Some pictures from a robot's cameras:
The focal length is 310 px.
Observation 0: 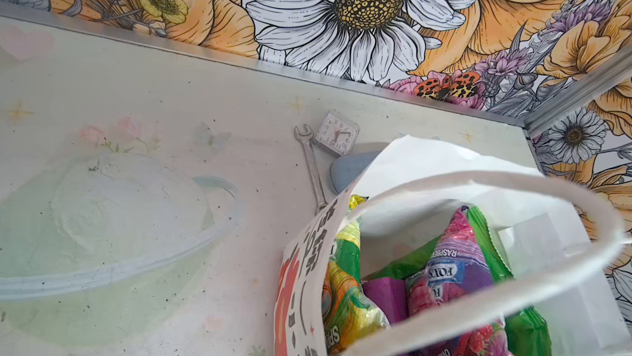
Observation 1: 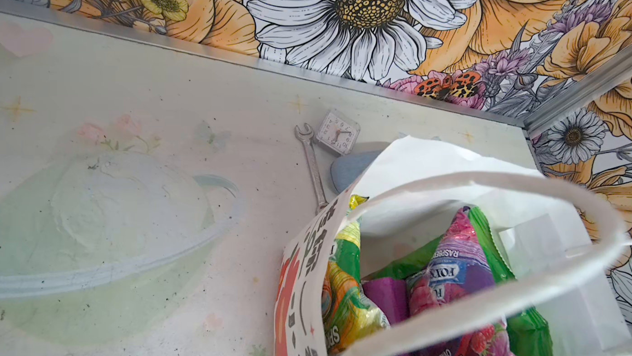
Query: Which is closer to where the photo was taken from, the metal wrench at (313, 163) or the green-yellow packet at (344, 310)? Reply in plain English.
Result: The green-yellow packet, I think.
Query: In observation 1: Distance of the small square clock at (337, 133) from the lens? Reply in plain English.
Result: The depth is 0.474 m.
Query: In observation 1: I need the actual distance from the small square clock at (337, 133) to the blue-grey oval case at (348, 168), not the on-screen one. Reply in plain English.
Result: Roughly 0.063 m in a straight line.
